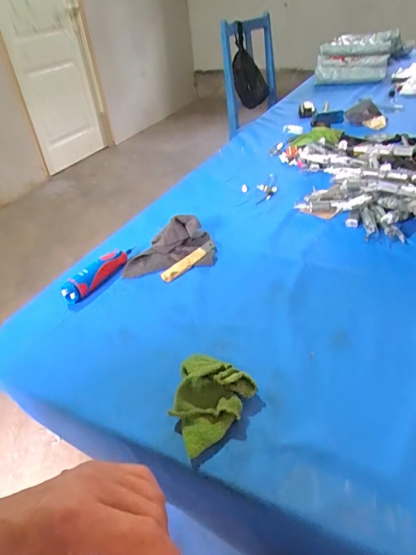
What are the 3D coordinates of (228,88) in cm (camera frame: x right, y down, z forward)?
(8.8, -81.7, 168.3)

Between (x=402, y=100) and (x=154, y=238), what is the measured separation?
103.1cm

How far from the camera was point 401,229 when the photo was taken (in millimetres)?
650

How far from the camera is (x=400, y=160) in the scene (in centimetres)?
73.6

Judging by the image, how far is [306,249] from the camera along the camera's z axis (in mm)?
636

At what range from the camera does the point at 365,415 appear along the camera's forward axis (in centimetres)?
39.9

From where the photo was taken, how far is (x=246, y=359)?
1.553ft

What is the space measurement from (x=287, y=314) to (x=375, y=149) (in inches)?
16.97

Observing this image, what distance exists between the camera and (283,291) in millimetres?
562

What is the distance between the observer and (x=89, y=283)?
23.98 inches

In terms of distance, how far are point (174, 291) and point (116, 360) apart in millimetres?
142

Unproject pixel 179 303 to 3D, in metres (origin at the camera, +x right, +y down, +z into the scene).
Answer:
(-0.041, 0.038, 0.571)

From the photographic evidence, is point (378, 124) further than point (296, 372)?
Yes

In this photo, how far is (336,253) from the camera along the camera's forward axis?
2.049 feet

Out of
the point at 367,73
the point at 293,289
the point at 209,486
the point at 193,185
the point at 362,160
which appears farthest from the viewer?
the point at 367,73

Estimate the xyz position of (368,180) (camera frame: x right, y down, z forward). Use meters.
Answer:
(0.293, -0.177, 0.711)

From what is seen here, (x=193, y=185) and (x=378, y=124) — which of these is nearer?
(x=193, y=185)

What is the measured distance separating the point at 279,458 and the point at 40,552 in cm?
22.7

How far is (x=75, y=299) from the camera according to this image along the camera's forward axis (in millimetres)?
594

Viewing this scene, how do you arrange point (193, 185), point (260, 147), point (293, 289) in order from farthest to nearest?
point (260, 147)
point (193, 185)
point (293, 289)

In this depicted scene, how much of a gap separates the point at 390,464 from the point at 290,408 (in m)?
0.10

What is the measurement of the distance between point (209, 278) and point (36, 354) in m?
0.27

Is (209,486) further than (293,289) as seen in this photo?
No
